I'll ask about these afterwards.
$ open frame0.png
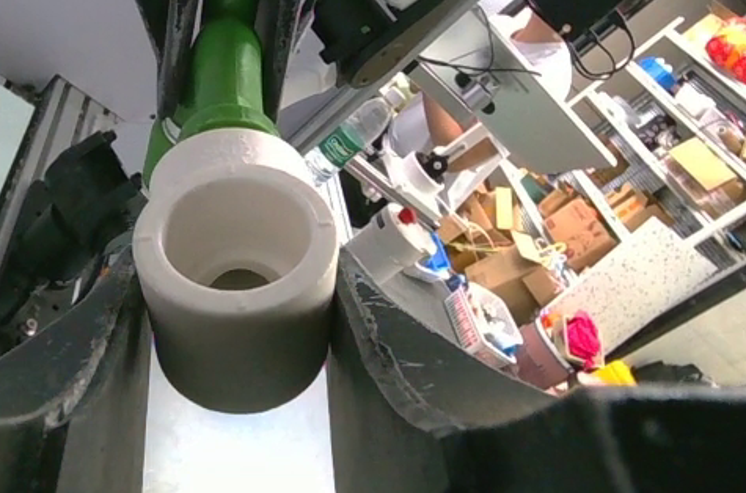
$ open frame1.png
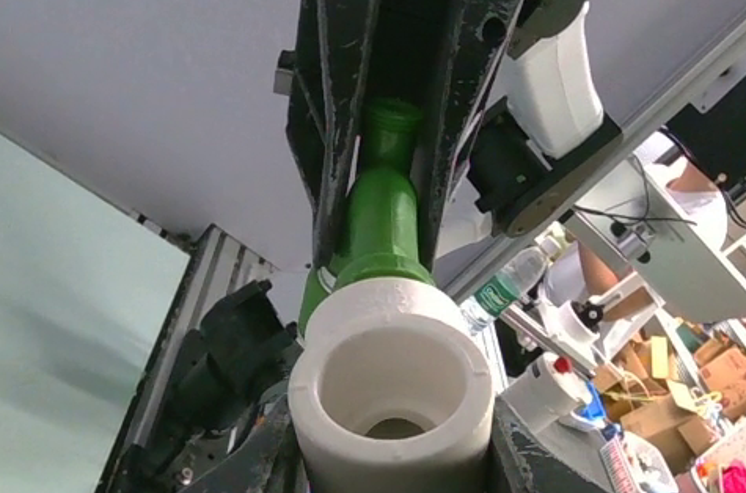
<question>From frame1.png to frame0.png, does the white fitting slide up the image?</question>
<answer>Yes</answer>
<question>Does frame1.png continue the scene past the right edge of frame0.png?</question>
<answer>No</answer>
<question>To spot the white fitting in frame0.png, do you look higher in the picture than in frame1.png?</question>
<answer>Yes</answer>
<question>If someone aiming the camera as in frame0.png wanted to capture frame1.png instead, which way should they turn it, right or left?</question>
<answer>Left</answer>
